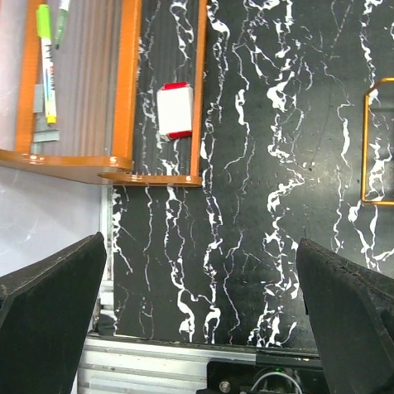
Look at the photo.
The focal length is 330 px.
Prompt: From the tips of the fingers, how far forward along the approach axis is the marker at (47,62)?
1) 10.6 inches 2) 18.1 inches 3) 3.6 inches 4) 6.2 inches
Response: 1

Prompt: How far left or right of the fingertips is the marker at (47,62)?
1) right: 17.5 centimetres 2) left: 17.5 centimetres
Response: 2

